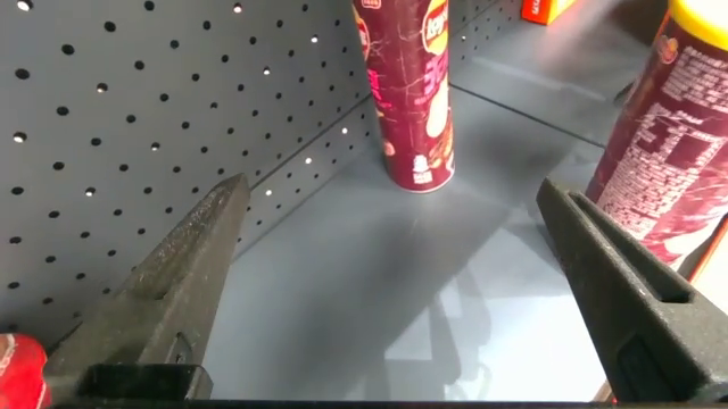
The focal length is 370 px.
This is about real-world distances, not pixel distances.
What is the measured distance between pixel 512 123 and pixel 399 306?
231 millimetres

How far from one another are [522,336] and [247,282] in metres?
0.22

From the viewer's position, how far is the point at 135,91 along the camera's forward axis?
0.798 ft

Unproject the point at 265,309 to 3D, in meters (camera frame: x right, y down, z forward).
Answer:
(-0.080, 0.081, 0.312)

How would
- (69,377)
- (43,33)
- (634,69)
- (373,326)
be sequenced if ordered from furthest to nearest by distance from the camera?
(634,69)
(373,326)
(43,33)
(69,377)

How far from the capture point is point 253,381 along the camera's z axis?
277 millimetres

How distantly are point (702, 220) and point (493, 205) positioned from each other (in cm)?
14.6

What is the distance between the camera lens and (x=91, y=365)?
0.06 m

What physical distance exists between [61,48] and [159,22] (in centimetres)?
5.5

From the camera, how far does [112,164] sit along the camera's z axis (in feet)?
0.84

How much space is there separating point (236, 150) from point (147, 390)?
0.893 ft

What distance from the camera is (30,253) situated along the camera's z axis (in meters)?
0.25

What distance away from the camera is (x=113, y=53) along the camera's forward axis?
22.5 cm

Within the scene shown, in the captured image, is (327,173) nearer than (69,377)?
No

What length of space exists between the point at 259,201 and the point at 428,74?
18.3cm

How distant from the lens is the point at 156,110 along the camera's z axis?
0.26m

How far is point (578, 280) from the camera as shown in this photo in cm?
10.2

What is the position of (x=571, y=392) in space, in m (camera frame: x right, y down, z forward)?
(0.132, 0.114, 0.237)

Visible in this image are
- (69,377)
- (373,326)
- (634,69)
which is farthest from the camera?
(634,69)

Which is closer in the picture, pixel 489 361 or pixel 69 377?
pixel 69 377

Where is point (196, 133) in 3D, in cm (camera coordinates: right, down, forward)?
(-12.6, -5.9, 28.5)

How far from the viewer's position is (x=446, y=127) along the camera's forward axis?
1.056 ft

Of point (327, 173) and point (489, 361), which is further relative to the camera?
point (327, 173)
